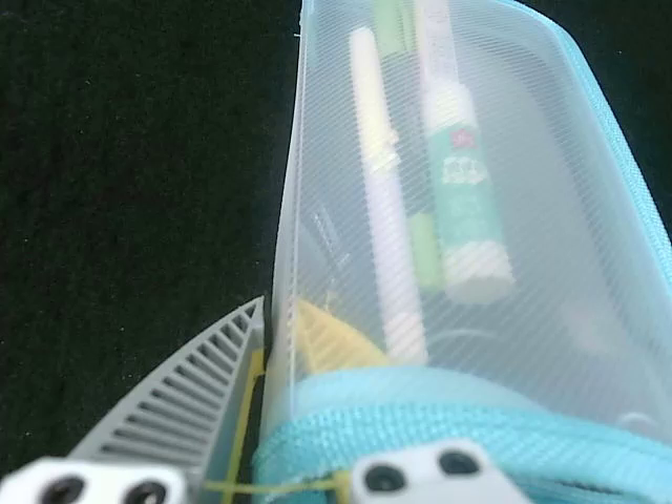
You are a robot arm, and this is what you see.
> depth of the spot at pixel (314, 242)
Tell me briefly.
Around 0.14 metres.
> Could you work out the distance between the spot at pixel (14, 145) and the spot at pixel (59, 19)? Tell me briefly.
Just about 0.06 metres.
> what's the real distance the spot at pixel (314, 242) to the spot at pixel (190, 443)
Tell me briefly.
They're about 0.07 metres apart.
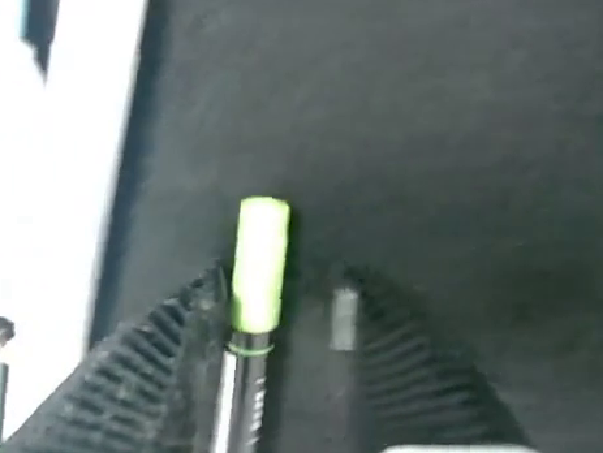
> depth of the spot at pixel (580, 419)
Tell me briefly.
Around 0.14 metres.
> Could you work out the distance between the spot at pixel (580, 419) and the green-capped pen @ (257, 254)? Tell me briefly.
Just about 0.09 metres.
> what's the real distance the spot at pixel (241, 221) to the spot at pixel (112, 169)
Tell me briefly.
They're about 0.03 metres apart.
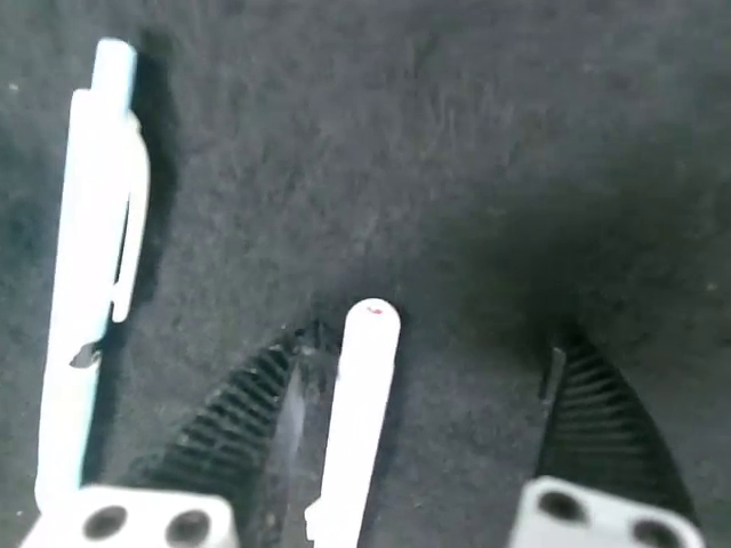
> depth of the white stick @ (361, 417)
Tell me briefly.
Around 0.12 metres.
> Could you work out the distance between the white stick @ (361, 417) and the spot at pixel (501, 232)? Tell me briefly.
Just about 0.06 metres.
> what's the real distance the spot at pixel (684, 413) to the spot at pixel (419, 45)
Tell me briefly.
They're about 0.10 metres apart.
